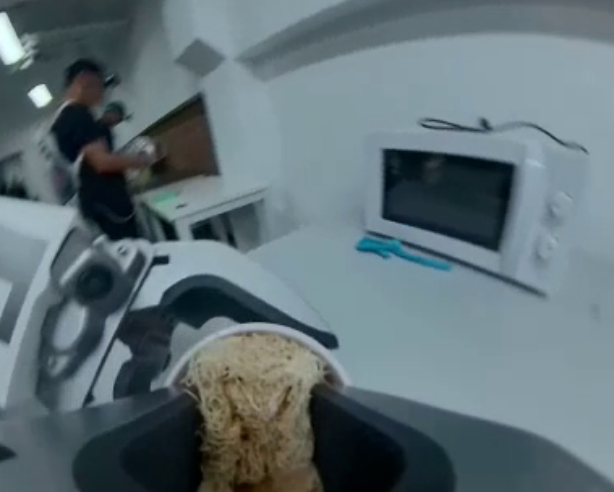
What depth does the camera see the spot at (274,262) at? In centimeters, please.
Somewhere near 53.9 centimeters.
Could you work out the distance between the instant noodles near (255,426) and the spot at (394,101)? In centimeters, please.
107.2 centimeters or so.
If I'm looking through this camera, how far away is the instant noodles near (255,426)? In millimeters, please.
About 77 millimeters.
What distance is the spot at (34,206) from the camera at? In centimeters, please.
7.8 centimeters, roughly.
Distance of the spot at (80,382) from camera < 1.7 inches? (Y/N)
N
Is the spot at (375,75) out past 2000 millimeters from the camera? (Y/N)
N
